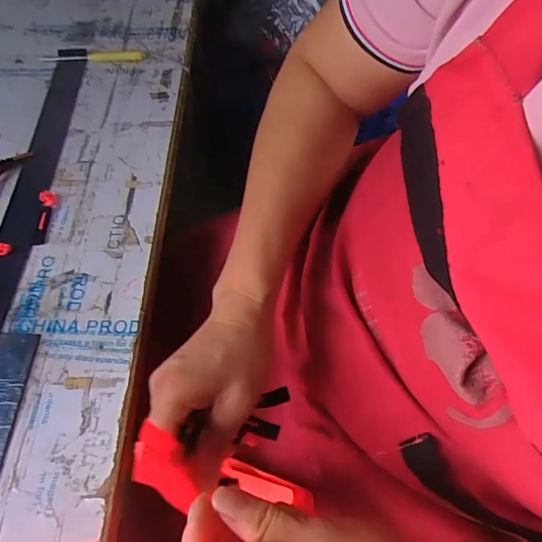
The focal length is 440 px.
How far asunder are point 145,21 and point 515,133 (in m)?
0.590

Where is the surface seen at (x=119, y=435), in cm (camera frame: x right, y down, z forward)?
(-12.1, 13.2, 35.2)

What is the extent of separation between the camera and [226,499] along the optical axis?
0.229 m

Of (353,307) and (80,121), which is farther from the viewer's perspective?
(80,121)

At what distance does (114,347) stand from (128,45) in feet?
1.379

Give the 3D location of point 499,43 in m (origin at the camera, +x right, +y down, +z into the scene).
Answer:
(0.097, -0.096, 0.186)

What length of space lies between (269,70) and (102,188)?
0.429m

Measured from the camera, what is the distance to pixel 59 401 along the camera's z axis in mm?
365

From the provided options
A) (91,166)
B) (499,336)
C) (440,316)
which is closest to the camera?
(499,336)

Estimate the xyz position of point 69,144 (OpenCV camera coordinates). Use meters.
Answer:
(-0.234, -0.147, 0.509)

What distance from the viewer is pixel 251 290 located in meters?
0.308

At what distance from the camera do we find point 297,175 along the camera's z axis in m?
0.338

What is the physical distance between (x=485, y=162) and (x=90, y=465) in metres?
0.342

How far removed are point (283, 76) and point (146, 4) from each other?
1.331ft

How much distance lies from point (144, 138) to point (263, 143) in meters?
0.223

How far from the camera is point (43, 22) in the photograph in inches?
24.20

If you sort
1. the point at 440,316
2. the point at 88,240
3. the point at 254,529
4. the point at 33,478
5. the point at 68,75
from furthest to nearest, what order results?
the point at 68,75 → the point at 88,240 → the point at 33,478 → the point at 440,316 → the point at 254,529

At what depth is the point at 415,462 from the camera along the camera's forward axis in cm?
30.8

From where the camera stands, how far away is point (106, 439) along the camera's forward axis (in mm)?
350

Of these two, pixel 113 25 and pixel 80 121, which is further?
pixel 113 25

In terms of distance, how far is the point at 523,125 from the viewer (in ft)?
0.616

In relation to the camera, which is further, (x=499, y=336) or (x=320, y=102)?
(x=320, y=102)

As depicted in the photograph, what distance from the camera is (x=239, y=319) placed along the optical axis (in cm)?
29.9
